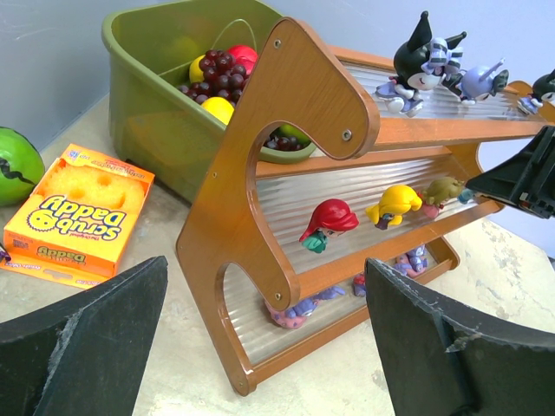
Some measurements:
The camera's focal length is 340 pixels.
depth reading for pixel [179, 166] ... 41.1 cm
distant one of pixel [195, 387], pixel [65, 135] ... pixel [65, 135]
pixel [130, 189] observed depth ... 40.1 cm
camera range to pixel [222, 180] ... 30.4 cm
